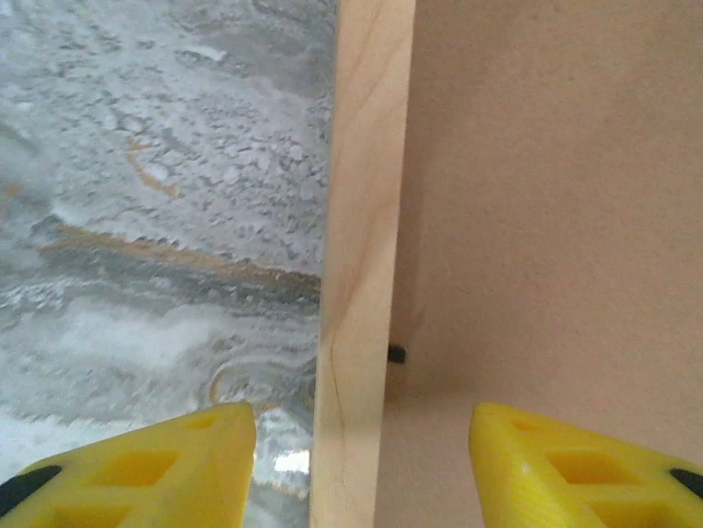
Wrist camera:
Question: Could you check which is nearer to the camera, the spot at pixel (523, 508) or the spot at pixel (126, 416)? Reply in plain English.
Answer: From the camera's viewpoint, the closer of the spot at pixel (523, 508) and the spot at pixel (126, 416) is the spot at pixel (523, 508).

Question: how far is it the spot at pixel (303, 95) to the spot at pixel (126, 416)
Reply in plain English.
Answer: Taking depth into account, the spot at pixel (303, 95) and the spot at pixel (126, 416) are 9.0 cm apart.

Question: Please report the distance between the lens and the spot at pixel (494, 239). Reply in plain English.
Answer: Along the camera's viewing axis, the spot at pixel (494, 239) is 11.0 cm out.

